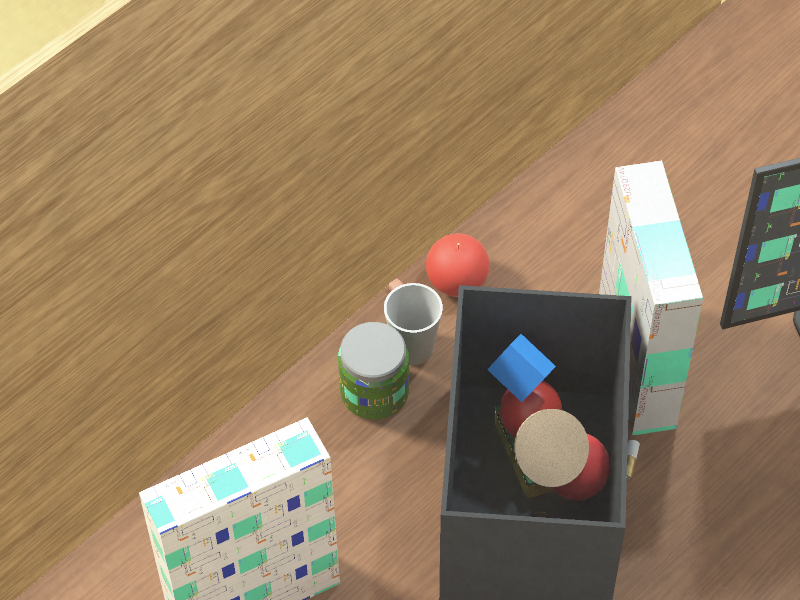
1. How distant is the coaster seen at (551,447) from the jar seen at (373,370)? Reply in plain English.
The jar seen at (373,370) and the coaster seen at (551,447) are 0.8 ft apart.
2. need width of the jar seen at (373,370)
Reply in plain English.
The jar seen at (373,370) is roughly 0.3 ft across.
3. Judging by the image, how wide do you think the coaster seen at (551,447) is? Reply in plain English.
The width of the coaster seen at (551,447) is 0.3 ft.
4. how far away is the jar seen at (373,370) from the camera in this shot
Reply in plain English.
The distance from the camera to the jar seen at (373,370) is 8.2 ft.
